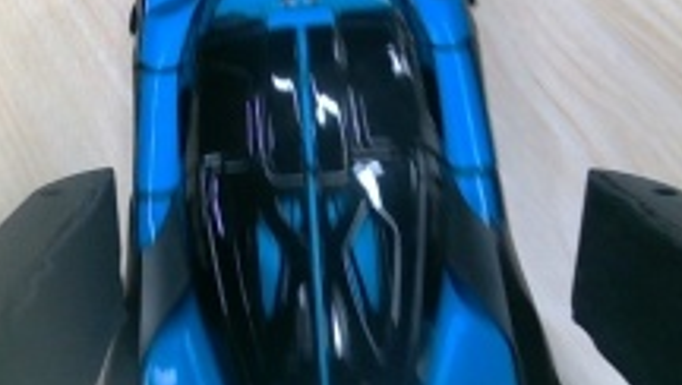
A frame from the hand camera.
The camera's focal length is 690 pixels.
> Work out how far the surface at column 254, row 33 is from the camera's viewpoint. Measure in cm. Format: JSON
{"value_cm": 11.6}
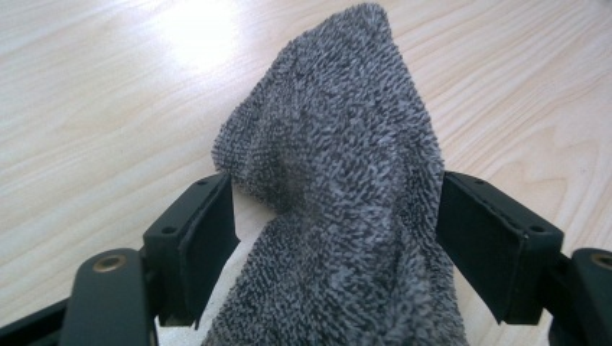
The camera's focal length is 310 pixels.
> Work out how far the grey sock near column 339, row 179 is from the camera's viewpoint. Measure in cm. Format: JSON
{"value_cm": 9.0}
